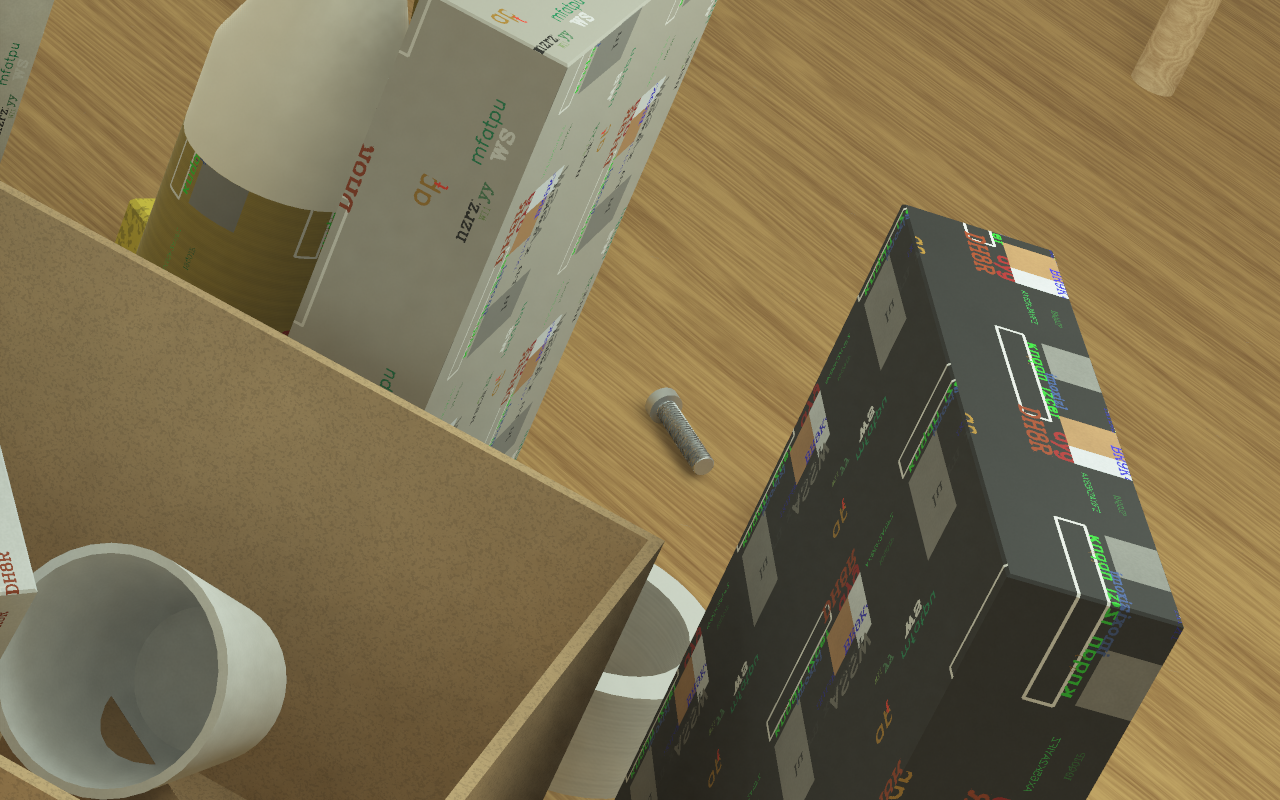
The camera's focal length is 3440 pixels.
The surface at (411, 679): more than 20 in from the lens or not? yes
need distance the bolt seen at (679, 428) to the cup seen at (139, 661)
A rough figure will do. ~17 in
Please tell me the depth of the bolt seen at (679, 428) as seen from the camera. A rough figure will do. ~59 in
